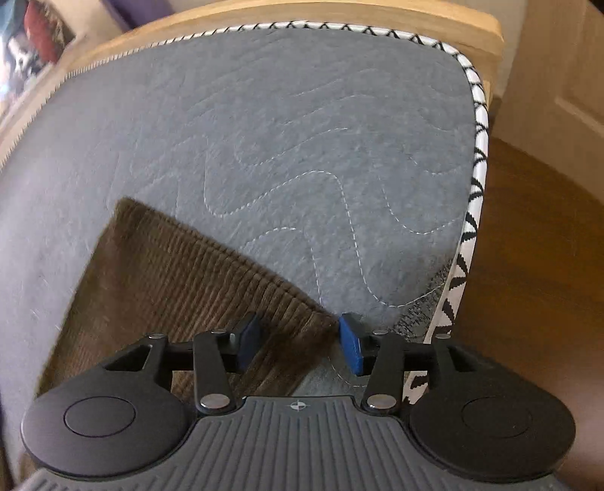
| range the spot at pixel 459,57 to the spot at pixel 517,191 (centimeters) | 62 |
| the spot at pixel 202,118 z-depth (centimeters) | 30 |
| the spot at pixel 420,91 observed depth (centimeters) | 24 |
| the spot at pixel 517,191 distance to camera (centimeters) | 65 |
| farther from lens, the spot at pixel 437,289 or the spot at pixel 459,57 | spot at pixel 459,57 |
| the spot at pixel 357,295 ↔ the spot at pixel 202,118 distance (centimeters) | 27 |
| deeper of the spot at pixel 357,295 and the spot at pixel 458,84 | spot at pixel 458,84 |
